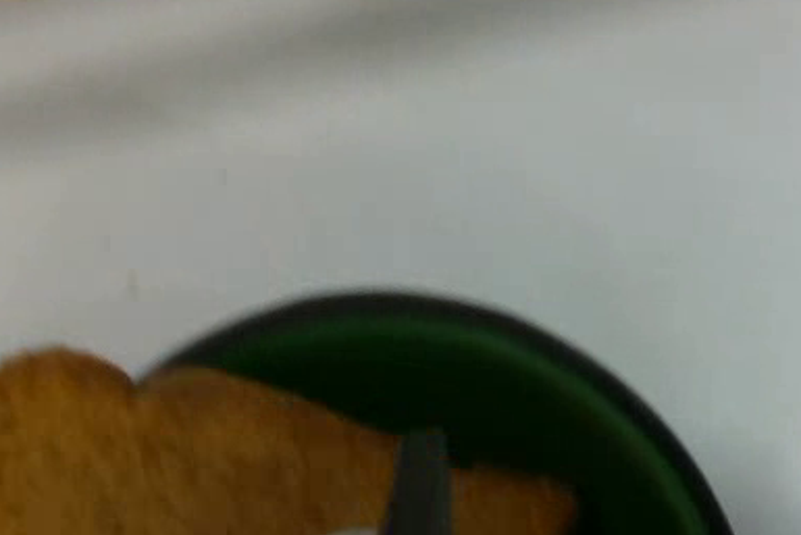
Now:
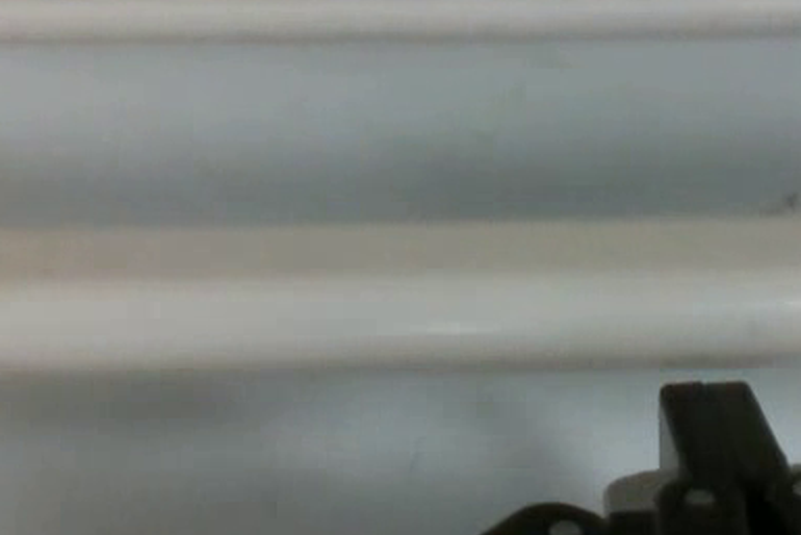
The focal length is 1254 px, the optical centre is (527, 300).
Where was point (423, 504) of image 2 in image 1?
[335, 160]
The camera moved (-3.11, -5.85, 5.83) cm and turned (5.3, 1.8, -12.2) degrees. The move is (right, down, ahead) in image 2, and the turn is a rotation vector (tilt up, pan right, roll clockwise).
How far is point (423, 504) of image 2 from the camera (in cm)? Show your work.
Match in image 1: (335, 160)
Lens distortion: small
Corrected for the turn = (335, 160) rotated by (-5.3, -1.8, 12.2) degrees = (318, 234)
Disparity in y = 234 − 504 = -270 px
Pixels from centre = 234 − 300 = -66 px
Depth = (focal length × move down − pixels from centre × move ahead) / disparity = (1254 × (-5.85) − (-66) × 5.83) / (-270) = (-7335.9 − (-384.78)) / (-270) = -6951.12 / (-270) = 25.7 cm
